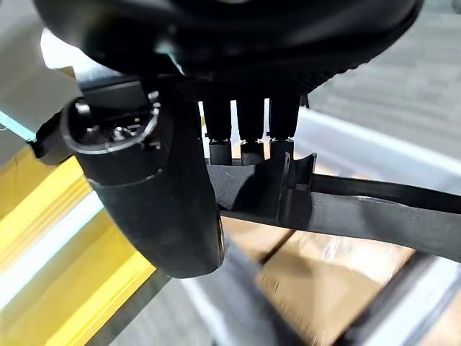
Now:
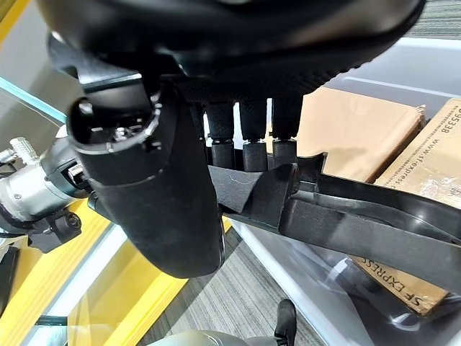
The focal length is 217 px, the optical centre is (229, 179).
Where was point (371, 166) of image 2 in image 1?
hidden
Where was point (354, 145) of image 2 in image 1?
hidden
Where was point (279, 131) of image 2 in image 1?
on the gripper
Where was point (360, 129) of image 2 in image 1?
hidden
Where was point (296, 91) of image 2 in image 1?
on the gripper
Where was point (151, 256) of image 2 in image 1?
on the gripper
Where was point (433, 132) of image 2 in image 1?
hidden
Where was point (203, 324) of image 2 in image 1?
out of view
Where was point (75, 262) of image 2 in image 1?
out of view
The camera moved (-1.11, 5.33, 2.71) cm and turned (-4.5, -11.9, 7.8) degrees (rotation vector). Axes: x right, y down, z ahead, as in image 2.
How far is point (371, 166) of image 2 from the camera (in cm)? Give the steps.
In image 1: hidden, so can't triangulate
Estimated depth ≈ 36.9 cm
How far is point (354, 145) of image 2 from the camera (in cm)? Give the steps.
In image 1: hidden, so can't triangulate
Estimated depth ≈ 40.4 cm
